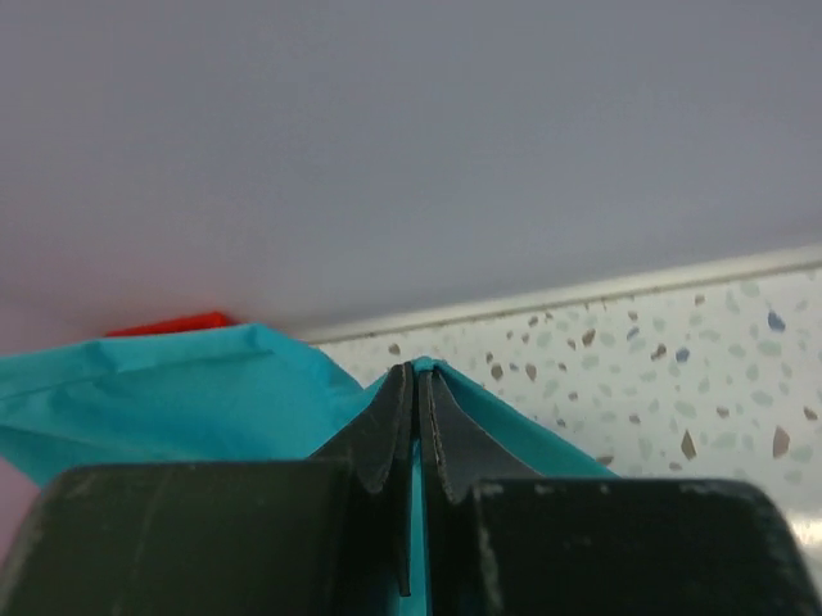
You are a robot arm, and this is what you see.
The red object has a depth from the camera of 73.9 centimetres.
